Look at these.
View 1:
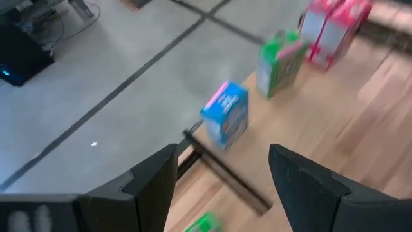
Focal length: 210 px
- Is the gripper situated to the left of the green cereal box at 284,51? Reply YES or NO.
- YES
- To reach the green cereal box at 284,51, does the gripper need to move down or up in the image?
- up
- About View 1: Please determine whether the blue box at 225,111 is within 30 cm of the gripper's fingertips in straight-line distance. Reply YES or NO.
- YES
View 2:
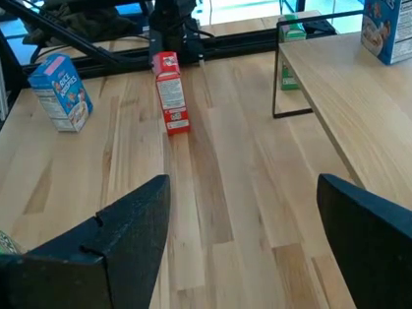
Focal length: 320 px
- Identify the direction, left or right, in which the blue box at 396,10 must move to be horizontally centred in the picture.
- left
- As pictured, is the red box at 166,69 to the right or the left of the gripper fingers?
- left
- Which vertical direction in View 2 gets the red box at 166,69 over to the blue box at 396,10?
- up
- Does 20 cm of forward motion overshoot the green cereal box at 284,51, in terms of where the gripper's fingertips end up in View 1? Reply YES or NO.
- NO
